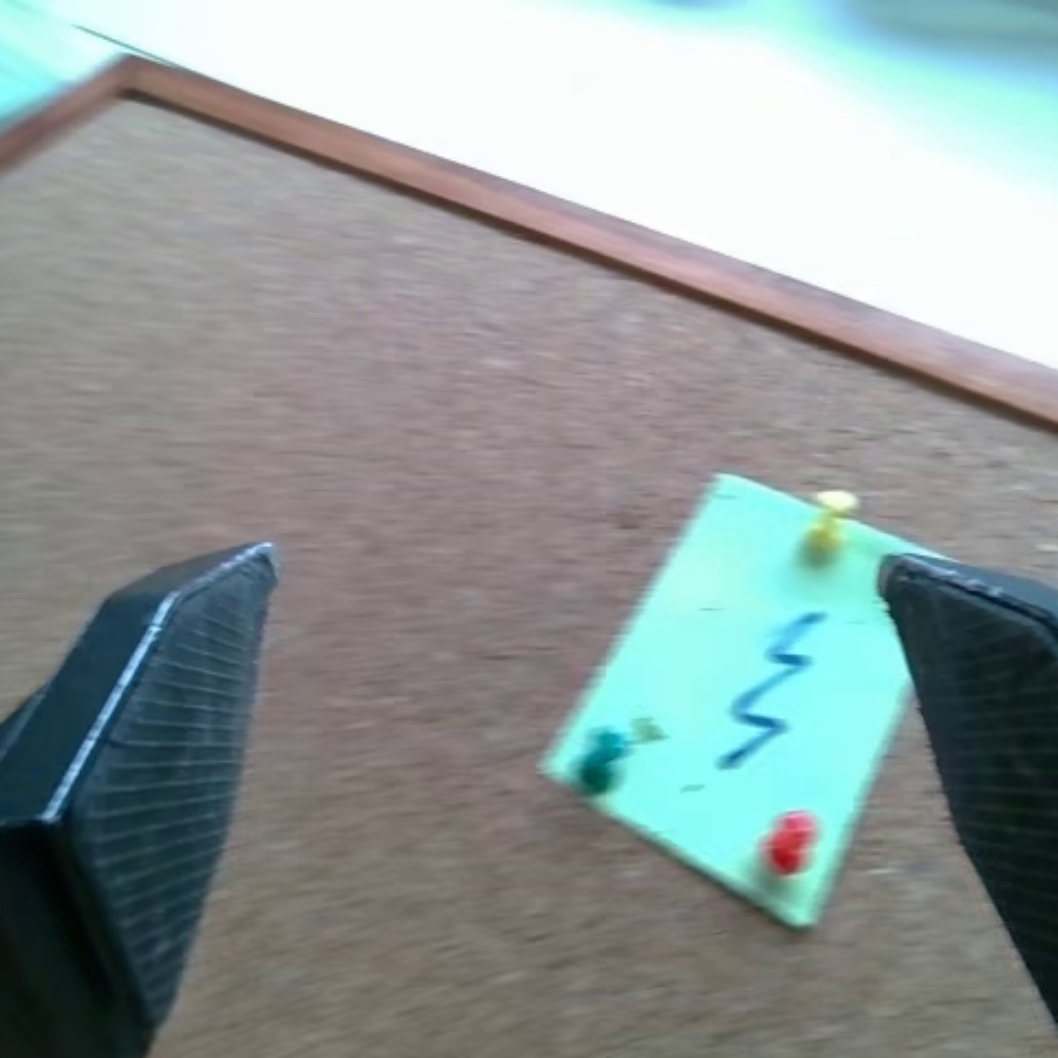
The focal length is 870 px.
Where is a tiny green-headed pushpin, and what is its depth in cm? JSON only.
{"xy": [609, 743], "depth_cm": 15.9}
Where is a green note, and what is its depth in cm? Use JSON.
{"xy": [752, 684], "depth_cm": 16.4}
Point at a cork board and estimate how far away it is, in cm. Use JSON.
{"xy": [184, 340], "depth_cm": 23.1}
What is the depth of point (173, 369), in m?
0.23
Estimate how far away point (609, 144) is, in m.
0.28
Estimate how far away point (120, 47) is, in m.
0.33
